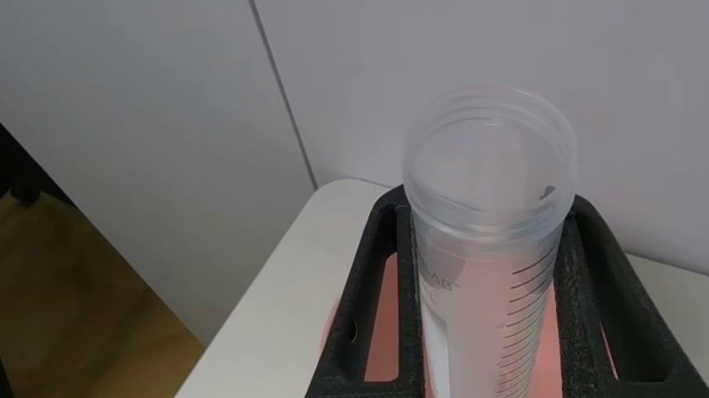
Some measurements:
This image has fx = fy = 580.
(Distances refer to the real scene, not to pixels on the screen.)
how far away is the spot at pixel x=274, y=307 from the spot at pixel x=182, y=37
Around 197 millimetres.

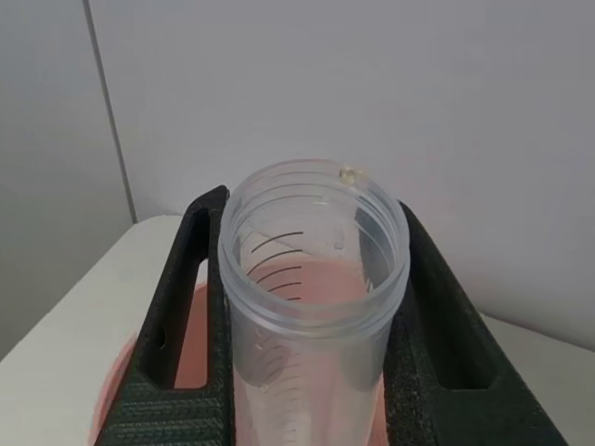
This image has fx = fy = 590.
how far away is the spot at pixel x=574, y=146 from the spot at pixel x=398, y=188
Around 82 millimetres.

